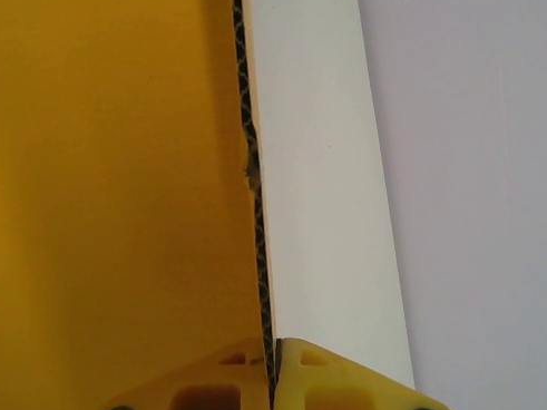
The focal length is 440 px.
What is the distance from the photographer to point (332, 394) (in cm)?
7.2

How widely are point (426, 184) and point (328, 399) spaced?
0.41 meters

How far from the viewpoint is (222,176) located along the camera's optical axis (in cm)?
13.7

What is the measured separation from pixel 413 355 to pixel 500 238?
18.8cm

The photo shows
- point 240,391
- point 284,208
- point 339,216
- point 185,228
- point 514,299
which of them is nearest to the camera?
point 240,391

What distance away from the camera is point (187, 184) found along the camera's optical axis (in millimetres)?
142

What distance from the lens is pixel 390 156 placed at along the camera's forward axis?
0.46m

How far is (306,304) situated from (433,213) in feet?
0.65

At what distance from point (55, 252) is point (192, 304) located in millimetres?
58

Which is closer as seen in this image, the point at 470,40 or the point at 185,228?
the point at 185,228

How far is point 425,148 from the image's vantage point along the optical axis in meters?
0.44

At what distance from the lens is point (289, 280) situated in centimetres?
31.3

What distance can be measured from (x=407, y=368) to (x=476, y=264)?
0.15m

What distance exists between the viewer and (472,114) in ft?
1.31

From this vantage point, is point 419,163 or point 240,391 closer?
point 240,391

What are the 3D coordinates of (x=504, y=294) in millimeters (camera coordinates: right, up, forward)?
(234, -91, 439)

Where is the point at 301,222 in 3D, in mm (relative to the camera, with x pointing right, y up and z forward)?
(21, -13, 328)

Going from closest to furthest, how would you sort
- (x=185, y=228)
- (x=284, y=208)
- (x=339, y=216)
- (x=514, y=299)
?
(x=185, y=228) → (x=284, y=208) → (x=339, y=216) → (x=514, y=299)

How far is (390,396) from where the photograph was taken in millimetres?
68

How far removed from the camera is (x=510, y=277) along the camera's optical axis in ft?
1.41

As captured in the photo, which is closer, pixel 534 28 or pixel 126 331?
pixel 126 331

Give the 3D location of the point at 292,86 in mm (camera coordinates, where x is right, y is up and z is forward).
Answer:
(14, 89, 324)

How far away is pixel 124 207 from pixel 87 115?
35 millimetres
